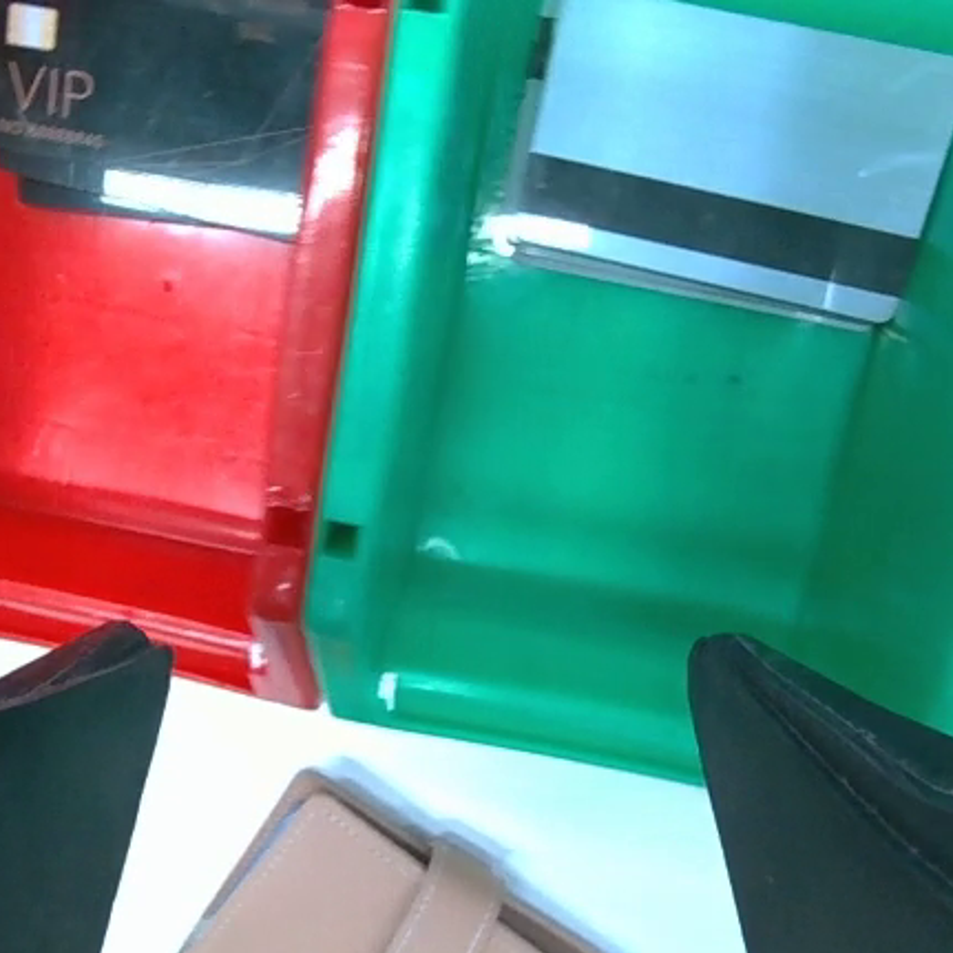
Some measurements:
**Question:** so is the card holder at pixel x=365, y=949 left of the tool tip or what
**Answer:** yes

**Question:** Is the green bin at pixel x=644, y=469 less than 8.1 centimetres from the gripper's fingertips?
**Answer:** no

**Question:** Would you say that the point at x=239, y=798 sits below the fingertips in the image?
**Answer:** yes

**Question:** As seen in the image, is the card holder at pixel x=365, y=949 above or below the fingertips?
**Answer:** below

